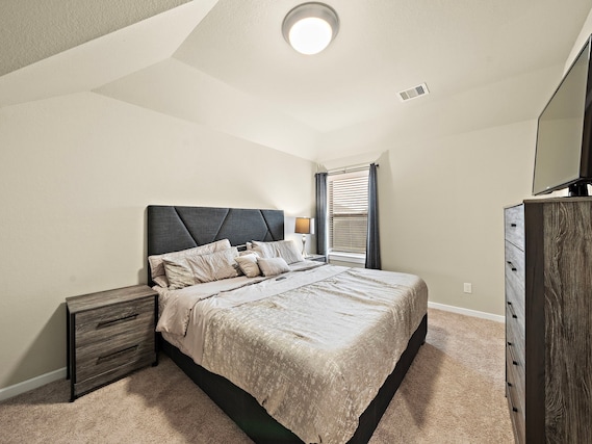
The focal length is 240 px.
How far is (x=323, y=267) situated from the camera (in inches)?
121

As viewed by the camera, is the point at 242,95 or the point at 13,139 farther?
the point at 242,95

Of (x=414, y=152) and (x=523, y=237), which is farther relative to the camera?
(x=414, y=152)

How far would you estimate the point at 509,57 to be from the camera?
220cm

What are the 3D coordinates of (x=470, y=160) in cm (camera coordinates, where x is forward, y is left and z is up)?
(319, -228, 81)

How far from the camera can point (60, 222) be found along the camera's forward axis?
2023 millimetres

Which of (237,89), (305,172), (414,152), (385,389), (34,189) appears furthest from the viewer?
(305,172)

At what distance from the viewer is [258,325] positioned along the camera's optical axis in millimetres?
1453

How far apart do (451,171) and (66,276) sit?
445 centimetres

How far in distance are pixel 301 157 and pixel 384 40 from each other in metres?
2.52

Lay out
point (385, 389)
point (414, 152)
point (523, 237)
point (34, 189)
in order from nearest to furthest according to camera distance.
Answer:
point (523, 237) < point (385, 389) < point (34, 189) < point (414, 152)

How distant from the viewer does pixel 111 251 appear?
7.56 feet

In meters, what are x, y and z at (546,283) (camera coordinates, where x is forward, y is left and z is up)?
(0.93, -0.95, -0.23)

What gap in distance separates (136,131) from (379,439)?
3.26m

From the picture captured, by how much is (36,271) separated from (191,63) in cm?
222

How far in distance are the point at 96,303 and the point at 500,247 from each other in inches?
168

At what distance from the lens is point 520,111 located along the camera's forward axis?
109 inches

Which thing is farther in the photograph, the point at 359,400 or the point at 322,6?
the point at 322,6

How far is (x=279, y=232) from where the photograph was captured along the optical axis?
3948mm

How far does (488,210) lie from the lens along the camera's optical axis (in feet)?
10.1

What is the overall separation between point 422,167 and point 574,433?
3206mm

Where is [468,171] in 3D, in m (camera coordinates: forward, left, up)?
(3.21, -2.27, 0.67)

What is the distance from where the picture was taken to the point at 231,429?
1.50m
